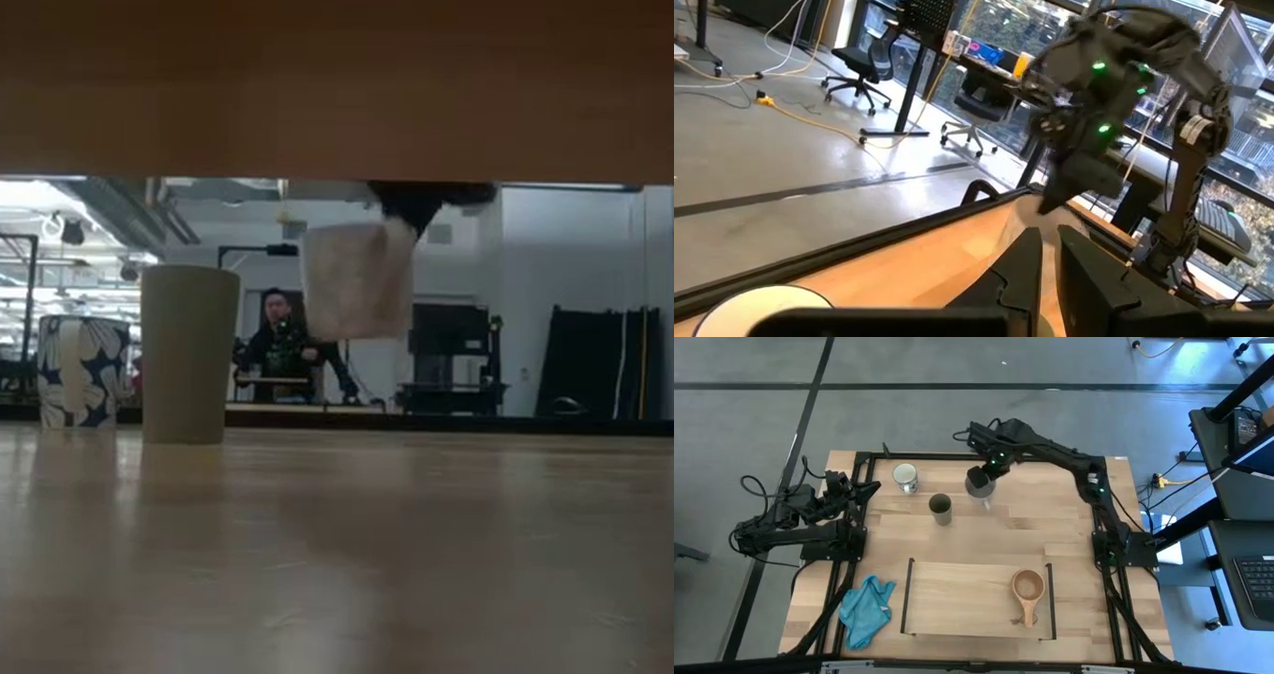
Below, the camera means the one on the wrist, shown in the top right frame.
What is the lateral distance, with direction, from the gripper tips to the white mug at pixel (x=748, y=313)?
Answer: left: 205 millimeters
Which way, up or down in the wrist camera picture, should the jaws move so they point straight at the white mug at pixel (x=748, y=313)?
Answer: down
Approach-axis distance from fingertips to the white mug at pixel (x=748, y=313), please.
Answer: about 103 millimeters
